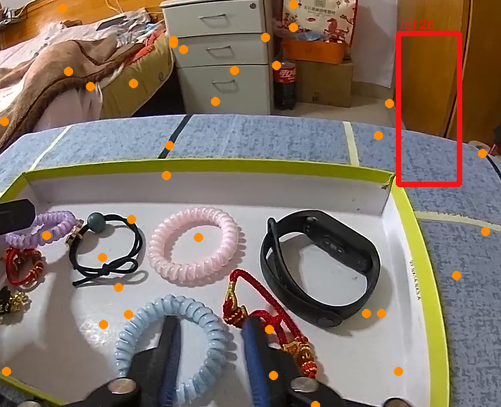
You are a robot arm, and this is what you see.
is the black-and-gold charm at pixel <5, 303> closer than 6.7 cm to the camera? no
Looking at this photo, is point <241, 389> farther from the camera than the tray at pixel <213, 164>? no
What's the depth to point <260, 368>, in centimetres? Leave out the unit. 8.3
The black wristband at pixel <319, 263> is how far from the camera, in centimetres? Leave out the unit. 16.7
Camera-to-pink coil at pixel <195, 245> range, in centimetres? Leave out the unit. 17.8
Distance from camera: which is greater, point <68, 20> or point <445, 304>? point <68, 20>
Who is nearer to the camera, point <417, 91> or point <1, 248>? point <1, 248>
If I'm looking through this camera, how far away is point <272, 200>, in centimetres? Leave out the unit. 19.8
